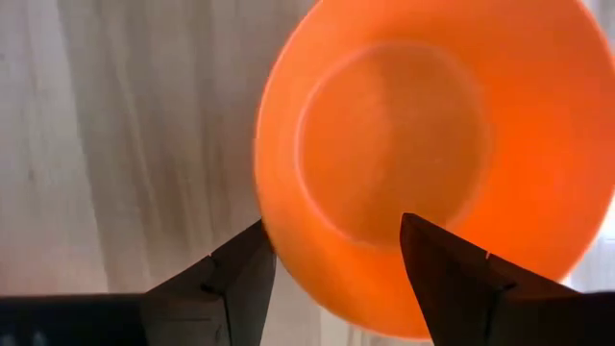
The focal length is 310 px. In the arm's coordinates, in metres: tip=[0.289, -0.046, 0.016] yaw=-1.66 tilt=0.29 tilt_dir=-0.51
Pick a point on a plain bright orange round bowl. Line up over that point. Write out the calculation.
Plain bright orange round bowl: at (433, 154)
Going straight down, the gripper lands at: (327, 211)
Offset right in the picture ≈ 0.049 m
Offset up in the picture ≈ 0.024 m
Picture right, in the arm's axes = (cos(yaw), sin(yaw)) = (cos(-1.66), sin(-1.66)) = (-0.089, -0.996)
Picture up, in the arm's axes = (-sin(yaw), cos(yaw)) = (0.996, -0.089)
Move = offset right * picture right + offset up * picture up = 0.049 * (-0.089, -0.996) + 0.024 * (0.996, -0.089) = (0.020, -0.051) m
Goal = tip + move = (0.289, -0.046) + (0.020, -0.051) = (0.309, -0.097) m
Distance to move = sqrt(0.020^2 + (-0.051)^2) = 0.055 m
Lined up to begin with (within 0.02 m)? 0.055 >= 0.02, so no
